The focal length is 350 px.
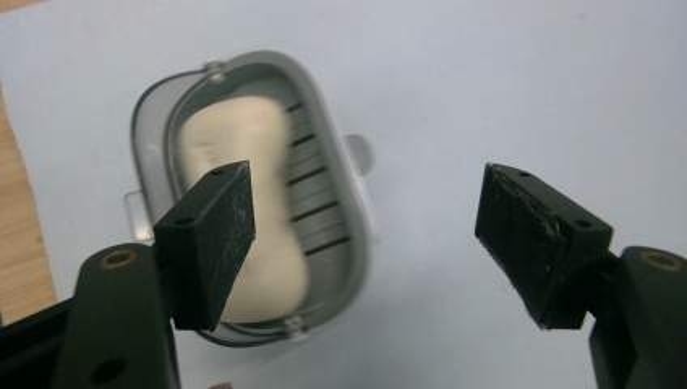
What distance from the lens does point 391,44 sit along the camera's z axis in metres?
0.223

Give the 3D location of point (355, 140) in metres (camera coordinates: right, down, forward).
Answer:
(0.007, -0.032, 0.207)

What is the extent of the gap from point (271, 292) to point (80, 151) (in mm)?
148

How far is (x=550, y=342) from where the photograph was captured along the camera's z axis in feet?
0.633

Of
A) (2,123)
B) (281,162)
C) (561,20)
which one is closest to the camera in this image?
(281,162)

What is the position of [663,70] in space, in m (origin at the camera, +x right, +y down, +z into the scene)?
(0.216, -0.084, 0.237)

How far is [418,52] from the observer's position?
223 mm

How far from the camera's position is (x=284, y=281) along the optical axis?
5.65 inches

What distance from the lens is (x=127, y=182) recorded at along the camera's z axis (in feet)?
0.649

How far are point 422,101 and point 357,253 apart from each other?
113 millimetres

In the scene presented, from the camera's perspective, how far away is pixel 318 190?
15.8 cm

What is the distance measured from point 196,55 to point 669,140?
1.000ft

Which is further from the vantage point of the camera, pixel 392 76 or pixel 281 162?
pixel 392 76

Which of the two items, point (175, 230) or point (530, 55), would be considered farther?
point (530, 55)

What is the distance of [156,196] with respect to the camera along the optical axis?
14.4 centimetres

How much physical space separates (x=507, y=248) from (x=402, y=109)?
0.455ft

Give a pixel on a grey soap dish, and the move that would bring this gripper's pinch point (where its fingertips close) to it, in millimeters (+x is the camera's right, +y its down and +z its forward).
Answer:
(341, 243), offset (-6, 26, 46)

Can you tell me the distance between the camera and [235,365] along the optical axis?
178 millimetres

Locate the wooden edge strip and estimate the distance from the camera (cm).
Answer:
(20, 235), 20.1 cm
